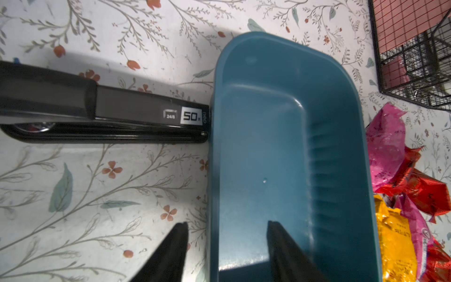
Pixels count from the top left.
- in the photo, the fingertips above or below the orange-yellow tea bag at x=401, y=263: above
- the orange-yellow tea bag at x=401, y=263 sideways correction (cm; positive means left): -21
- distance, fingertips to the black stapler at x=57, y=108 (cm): 11
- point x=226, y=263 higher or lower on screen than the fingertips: lower
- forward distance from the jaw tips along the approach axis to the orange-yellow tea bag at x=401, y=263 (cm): 4
